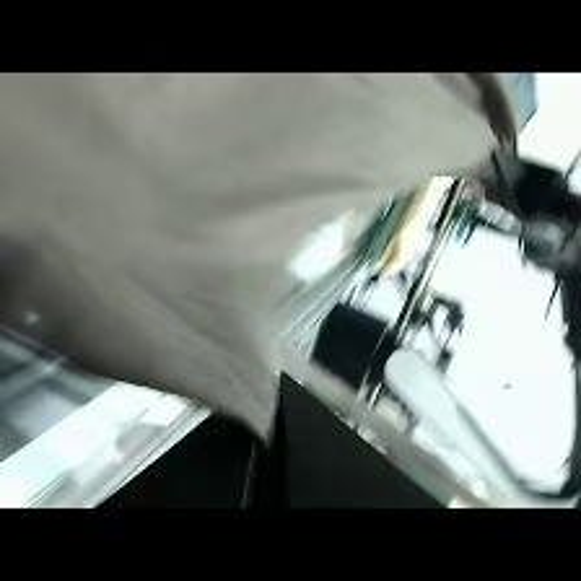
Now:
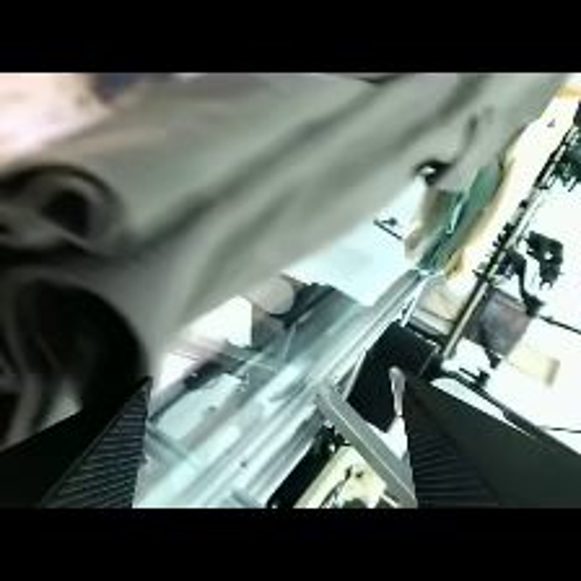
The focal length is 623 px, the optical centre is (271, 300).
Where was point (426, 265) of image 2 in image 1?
[361, 261]
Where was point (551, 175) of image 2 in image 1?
[446, 228]
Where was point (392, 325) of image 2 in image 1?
[342, 302]
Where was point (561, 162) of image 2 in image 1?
[453, 215]
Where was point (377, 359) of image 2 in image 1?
[331, 334]
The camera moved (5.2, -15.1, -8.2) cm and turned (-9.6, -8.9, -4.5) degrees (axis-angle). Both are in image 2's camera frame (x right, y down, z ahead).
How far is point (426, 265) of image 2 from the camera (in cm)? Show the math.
Same point in image 1: (361, 261)
Lens distortion: small
Corrected for the turn = (361, 261) rotated by (9.6, 8.9, 4.5) degrees = (474, 162)
Disparity in y = 162 - 265 = -103 px
Pixels from centre = 162 - 300 = -138 px
Depth = (focal length * move down - pixels from centre * move ahead) / disparity = (623 * (-15.1) - (-138) * (-8.2)) / (-103) = (-9407.3 - 1131.6) / (-103) = -10538.9 / (-103) = 102.3 cm
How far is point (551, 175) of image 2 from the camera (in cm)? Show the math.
Same point in image 1: (446, 228)
Lens distortion: small
Corrected for the turn = (446, 228) rotated by (9.6, 8.9, 4.5) degrees = (574, 131)
Disparity in y = 131 - 175 = -44 px
Pixels from centre = 131 - 300 = -169 px
Depth = (focal length * move down - pixels from centre * move ahead) / disparity = (623 * (-15.1) - (-169) * (-8.2)) / (-44) = (-9407.3 - 1385.8) / (-44) = -10793.1 / (-44) = 245.3 cm
